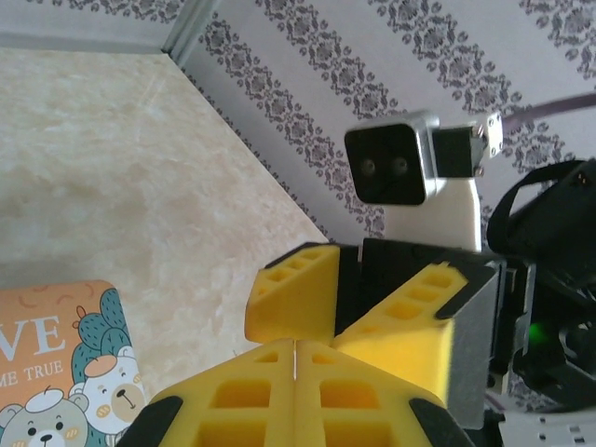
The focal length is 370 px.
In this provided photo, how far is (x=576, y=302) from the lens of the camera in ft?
0.68

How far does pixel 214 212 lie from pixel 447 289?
0.43 metres

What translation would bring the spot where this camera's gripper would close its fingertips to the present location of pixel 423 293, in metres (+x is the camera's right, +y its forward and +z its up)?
(0.046, 0.037, 0.010)

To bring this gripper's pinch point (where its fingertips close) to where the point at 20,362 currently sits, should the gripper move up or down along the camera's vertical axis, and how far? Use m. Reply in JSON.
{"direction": "down", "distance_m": 0.051}

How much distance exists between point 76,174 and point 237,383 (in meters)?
0.43

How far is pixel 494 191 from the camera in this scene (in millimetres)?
596

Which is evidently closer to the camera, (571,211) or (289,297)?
(289,297)

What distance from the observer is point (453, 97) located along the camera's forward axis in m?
0.57

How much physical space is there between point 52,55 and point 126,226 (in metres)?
0.28

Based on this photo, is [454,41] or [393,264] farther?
[454,41]

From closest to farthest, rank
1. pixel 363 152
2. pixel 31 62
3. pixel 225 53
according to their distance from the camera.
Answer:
pixel 363 152 → pixel 31 62 → pixel 225 53

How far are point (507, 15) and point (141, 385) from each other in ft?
2.08

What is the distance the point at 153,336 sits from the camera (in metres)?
0.37

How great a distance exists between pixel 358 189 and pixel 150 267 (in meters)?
0.30

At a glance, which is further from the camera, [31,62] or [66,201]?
[31,62]

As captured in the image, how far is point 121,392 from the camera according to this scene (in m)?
0.25

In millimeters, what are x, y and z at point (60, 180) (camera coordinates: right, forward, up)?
(-254, 398, 51)

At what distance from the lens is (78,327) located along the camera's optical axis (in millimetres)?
259

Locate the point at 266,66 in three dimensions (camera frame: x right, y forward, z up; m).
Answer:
(-0.047, 0.688, 0.301)

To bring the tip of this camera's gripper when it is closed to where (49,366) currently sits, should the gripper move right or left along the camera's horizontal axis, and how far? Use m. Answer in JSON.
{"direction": "left", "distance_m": 0.158}

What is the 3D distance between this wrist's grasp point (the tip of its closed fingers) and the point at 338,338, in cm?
2.5

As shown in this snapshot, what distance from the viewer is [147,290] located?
39.2 cm

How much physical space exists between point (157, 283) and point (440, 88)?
507mm

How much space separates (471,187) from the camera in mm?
172

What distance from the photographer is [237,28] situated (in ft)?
2.25

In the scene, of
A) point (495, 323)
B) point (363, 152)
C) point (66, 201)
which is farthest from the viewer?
point (66, 201)

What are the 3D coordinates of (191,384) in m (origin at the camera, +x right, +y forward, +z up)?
(-0.019, 0.068, -0.030)
